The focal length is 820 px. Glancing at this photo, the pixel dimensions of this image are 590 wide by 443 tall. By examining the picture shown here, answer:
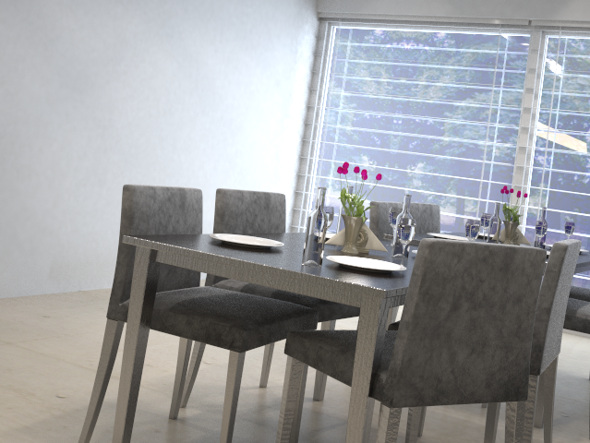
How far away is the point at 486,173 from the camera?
5920 mm

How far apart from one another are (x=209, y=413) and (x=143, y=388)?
33cm

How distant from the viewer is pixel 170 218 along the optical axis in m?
2.54

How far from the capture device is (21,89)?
4.20 metres

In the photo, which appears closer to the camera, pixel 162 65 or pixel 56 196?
pixel 56 196

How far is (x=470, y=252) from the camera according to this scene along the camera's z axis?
1.87 m

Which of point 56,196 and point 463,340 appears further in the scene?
point 56,196

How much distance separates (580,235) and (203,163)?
2595mm

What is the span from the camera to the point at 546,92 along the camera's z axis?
5.69m

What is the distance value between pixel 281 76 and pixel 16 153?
246 centimetres

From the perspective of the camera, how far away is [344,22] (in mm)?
6468

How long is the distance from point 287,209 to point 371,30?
1.58m

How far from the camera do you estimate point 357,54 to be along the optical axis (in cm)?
647

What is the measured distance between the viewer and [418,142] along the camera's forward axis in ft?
20.3

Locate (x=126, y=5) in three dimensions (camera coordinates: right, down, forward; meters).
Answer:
(-0.98, -1.26, 4.70)

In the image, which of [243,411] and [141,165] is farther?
[141,165]

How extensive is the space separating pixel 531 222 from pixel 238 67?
2.35 m

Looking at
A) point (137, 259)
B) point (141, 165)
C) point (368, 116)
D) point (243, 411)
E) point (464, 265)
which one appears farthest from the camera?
point (368, 116)

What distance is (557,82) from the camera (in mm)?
5645

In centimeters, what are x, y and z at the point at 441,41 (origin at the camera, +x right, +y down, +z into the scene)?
(112, -138, 609)

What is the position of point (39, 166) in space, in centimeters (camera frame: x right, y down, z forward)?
(-134, -30, 439)

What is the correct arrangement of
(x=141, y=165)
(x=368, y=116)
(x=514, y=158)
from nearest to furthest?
(x=141, y=165), (x=514, y=158), (x=368, y=116)

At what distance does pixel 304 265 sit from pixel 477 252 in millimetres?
449
